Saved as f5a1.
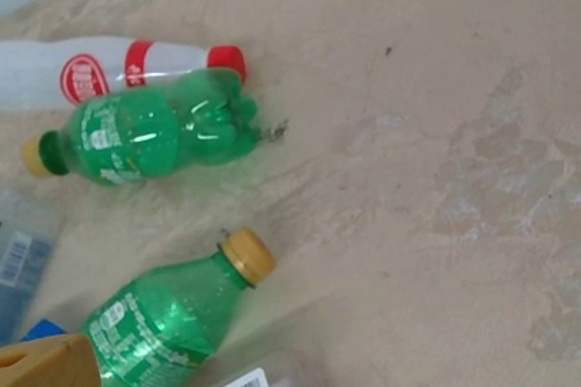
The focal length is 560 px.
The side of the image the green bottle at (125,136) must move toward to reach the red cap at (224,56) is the right.
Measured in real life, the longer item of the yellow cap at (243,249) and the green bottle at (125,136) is the green bottle.
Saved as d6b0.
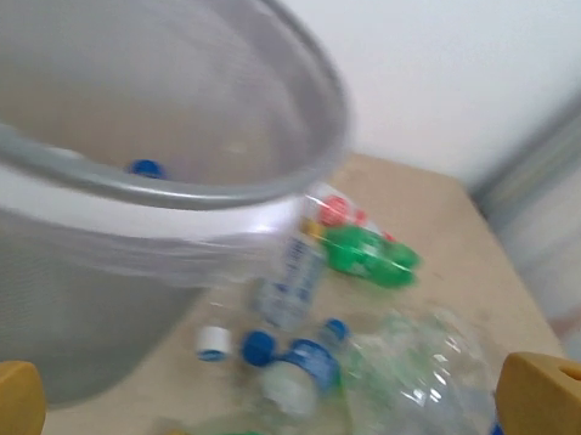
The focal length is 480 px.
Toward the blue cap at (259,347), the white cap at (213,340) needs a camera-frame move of 4.0 cm to the right, 1.3 cm down and 2.5 cm forward.
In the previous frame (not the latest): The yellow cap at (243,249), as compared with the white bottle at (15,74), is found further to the right in the image.
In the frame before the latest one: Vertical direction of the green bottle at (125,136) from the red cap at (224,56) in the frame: down
